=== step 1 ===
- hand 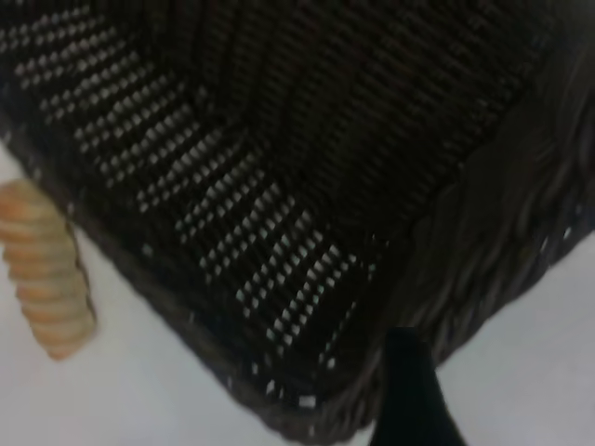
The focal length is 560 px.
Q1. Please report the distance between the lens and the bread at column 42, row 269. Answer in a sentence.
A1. The distance between the lens and the bread at column 42, row 269 is 44.1 centimetres.

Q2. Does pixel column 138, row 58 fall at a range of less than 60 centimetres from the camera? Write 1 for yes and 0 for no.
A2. 1

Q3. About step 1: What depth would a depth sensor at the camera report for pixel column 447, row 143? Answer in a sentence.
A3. Pixel column 447, row 143 lies at roughly 24.2 centimetres from the camera.

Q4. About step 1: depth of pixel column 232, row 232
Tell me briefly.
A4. Pixel column 232, row 232 is at a depth of 26.3 centimetres.

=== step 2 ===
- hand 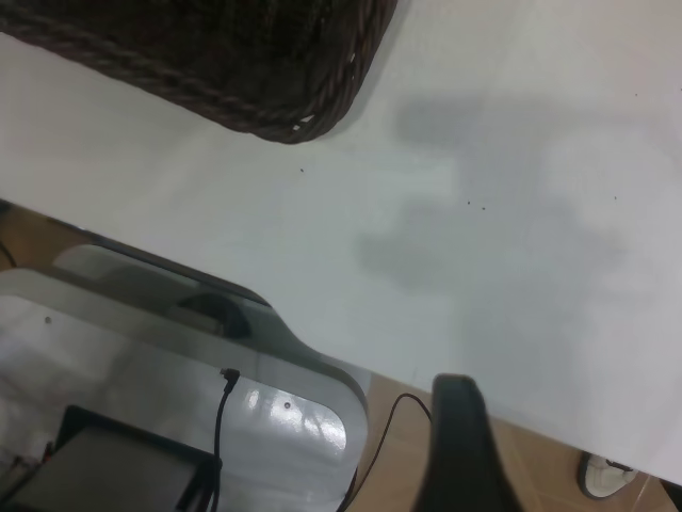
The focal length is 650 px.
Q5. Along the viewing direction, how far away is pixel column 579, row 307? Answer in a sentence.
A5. The z-distance from the camera to pixel column 579, row 307 is 41.5 centimetres.

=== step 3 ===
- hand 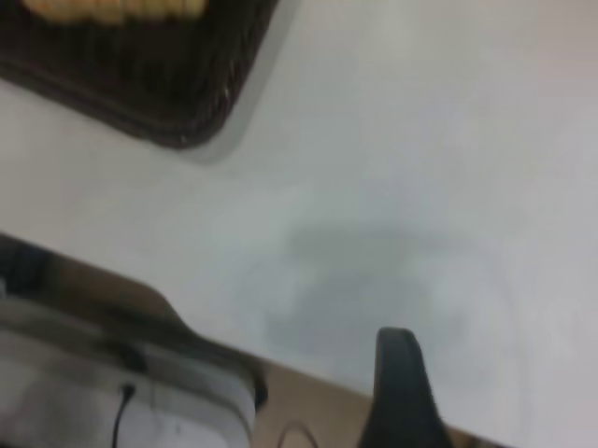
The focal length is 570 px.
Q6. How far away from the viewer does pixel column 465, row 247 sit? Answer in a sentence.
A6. Relative to the camera, pixel column 465, row 247 sits at a depth of 48.0 centimetres.

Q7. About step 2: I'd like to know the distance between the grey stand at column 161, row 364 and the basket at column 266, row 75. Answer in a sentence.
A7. The distance separating the grey stand at column 161, row 364 and the basket at column 266, row 75 is roughly 51.4 centimetres.

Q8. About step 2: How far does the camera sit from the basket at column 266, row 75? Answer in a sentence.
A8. The depth of the basket at column 266, row 75 is 34.6 centimetres.

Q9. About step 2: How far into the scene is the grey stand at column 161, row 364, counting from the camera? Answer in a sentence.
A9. Relative to the camera, the grey stand at column 161, row 364 sits at a depth of 77.7 centimetres.

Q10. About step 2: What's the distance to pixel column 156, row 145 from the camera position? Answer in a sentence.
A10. Looking through the camera, pixel column 156, row 145 is about 41.7 centimetres away.

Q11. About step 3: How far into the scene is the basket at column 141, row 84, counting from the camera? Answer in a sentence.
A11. Along the camera's viewing axis, the basket at column 141, row 84 is 45.1 centimetres out.

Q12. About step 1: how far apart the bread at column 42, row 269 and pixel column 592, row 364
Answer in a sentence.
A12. The actual distance between the bread at column 42, row 269 and pixel column 592, row 364 is close to 37.9 centimetres.

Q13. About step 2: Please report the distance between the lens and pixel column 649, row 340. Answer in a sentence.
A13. The z-distance from the camera to pixel column 649, row 340 is 41.6 centimetres.

